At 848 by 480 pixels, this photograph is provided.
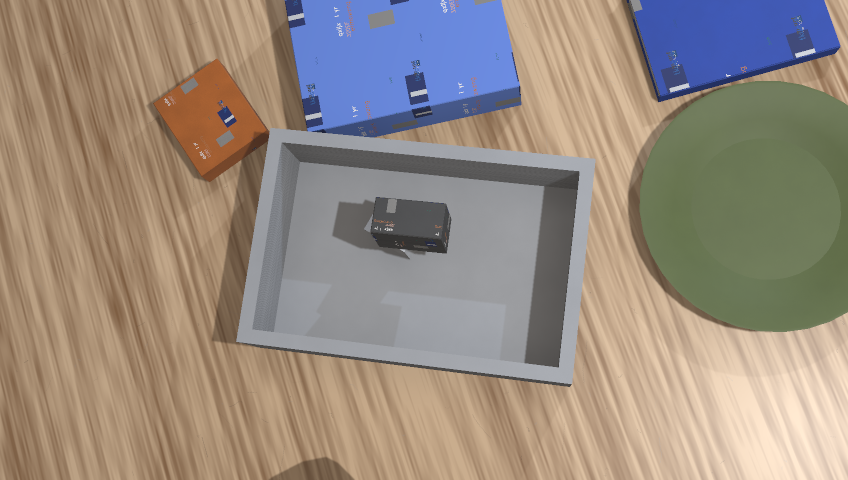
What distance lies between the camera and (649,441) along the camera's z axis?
91.1 cm

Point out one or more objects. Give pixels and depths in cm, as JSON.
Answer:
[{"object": "plate", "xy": [753, 205], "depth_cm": 93.4}]

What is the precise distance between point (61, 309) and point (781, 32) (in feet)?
2.468

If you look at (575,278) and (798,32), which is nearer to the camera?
(575,278)

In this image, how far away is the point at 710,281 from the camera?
919mm

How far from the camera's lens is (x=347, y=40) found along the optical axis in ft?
3.126

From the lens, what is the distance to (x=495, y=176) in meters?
0.948

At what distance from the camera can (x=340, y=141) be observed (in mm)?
918

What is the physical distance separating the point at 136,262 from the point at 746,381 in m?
0.598

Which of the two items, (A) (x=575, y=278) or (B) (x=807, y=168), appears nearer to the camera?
(A) (x=575, y=278)

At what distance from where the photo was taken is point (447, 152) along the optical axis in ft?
2.965

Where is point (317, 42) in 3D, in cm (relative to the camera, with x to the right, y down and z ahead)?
(-10.2, -18.9, 95.6)

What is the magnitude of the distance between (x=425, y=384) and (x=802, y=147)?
419 mm

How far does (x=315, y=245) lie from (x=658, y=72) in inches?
14.56

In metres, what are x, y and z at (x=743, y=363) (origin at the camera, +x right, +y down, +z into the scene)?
(0.293, 0.113, 0.914)

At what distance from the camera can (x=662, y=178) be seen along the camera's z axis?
3.070 ft

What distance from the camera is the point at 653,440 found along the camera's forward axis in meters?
0.911
